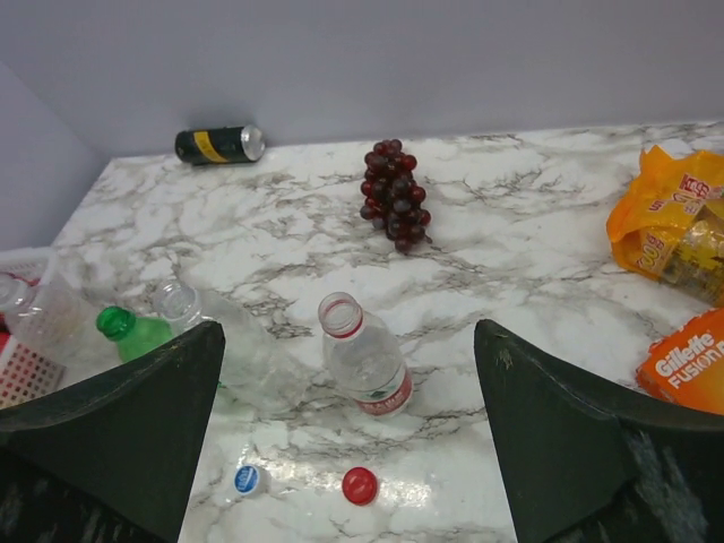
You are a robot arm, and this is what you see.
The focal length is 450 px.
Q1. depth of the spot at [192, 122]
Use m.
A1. 0.746 m

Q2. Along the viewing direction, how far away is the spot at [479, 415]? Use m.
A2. 0.418 m

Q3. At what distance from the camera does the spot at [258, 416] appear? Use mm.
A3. 480 mm

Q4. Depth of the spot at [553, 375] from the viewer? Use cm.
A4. 9.4 cm

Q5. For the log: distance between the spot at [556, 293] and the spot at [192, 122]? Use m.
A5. 0.630 m

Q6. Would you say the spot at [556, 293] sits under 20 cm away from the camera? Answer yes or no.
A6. No

